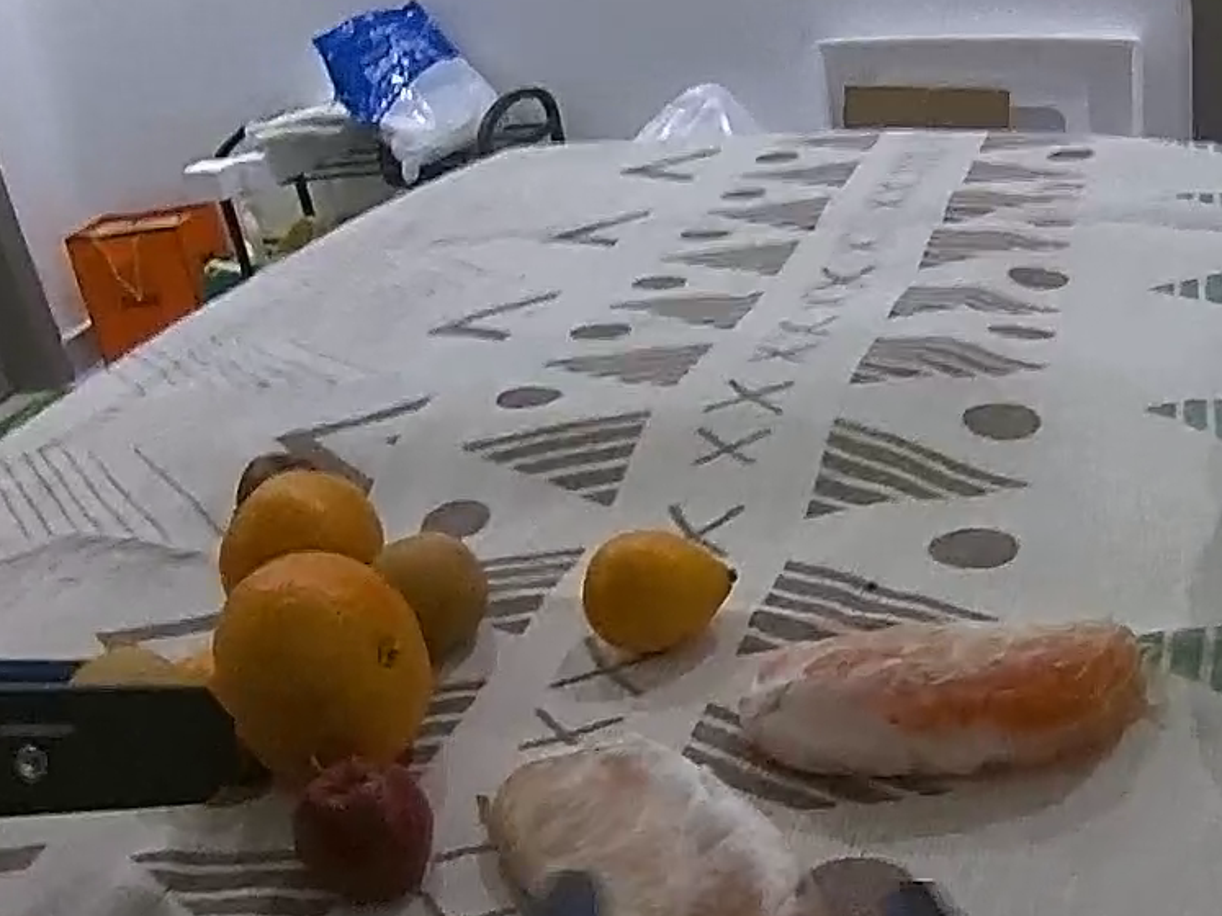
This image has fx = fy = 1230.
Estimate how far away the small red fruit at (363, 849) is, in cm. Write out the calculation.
Physical size ≈ 2.4 cm
Edge pixels: (363, 759), (363, 902)
Size in the image = 902 − 759 = 143 px
Depth = focal length × physical size ÷ size in the image = 1230 × 2.4 ÷ 143 = 20.6 cm
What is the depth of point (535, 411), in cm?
31.6
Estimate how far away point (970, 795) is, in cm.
19.7
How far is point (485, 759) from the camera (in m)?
0.223
